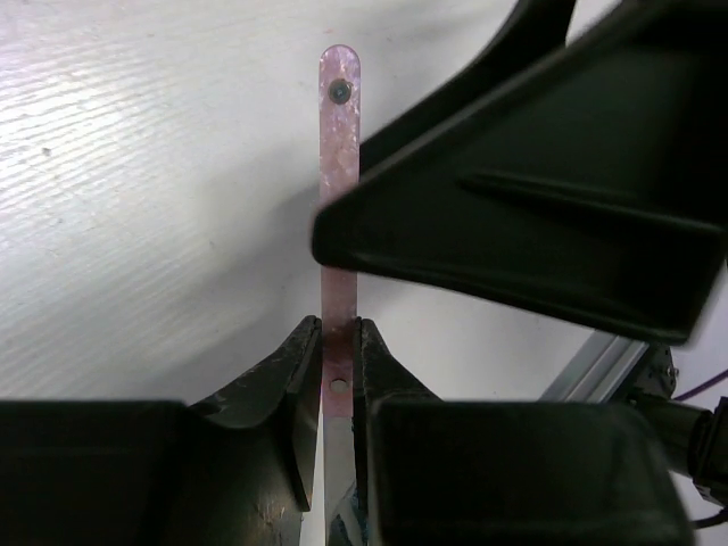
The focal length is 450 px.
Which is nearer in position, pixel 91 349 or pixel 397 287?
pixel 91 349

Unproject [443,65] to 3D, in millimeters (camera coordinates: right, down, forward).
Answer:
(53, -128, 268)

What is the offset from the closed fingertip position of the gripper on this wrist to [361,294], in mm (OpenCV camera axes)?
(8, -8, 96)

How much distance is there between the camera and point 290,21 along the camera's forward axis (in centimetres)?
21.1

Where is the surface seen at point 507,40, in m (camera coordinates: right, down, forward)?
(0.052, -0.080, 0.150)

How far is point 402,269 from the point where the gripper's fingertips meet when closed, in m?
0.06

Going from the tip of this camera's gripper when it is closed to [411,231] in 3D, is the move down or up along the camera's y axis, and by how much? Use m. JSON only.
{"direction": "up", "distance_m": 0.026}

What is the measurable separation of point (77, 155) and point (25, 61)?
3.4 cm

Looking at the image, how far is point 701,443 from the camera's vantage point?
0.36 m

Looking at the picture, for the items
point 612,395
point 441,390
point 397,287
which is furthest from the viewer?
point 612,395

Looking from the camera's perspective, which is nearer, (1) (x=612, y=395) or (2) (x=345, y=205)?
(2) (x=345, y=205)

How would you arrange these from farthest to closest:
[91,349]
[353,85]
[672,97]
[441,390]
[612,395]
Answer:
[612,395] > [441,390] > [91,349] > [353,85] > [672,97]

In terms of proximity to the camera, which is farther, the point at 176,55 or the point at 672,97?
the point at 176,55

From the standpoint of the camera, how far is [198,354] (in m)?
0.20

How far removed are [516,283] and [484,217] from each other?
16 mm

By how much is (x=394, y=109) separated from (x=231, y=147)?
9.9 centimetres

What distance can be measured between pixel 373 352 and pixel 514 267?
38mm

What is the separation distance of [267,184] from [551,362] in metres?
0.27

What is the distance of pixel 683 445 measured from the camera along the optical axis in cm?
37.3

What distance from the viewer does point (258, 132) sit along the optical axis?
0.21m

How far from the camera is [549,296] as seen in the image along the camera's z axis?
9.6 cm

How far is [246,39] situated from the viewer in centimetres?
19.9

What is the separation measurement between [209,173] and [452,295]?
166mm

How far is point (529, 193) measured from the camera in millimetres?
89

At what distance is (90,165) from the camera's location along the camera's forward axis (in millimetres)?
168

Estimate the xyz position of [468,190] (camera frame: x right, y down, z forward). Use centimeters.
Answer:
(2.3, -1.8, 9.2)

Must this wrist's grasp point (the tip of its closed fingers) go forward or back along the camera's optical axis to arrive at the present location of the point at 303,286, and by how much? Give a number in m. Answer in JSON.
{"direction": "forward", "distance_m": 0.076}
